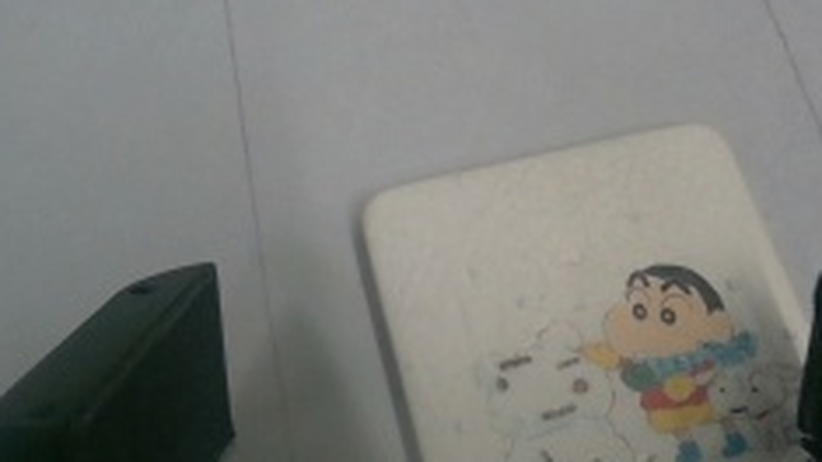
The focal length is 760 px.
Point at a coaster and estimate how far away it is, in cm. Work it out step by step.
Pixel: (599, 327)
Endpoints: (407, 406), (797, 308)
Size in pixels = √((797 − 407)² + (406 − 308)²) = 402 px
True size ≈ 5.7 cm
Distance from the camera = focal length × true size ÷ size in pixels = 760 × 5.7 ÷ 402 = 10.8 cm
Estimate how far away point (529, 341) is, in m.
0.104
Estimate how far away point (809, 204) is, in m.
0.120
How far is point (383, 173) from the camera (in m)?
0.118
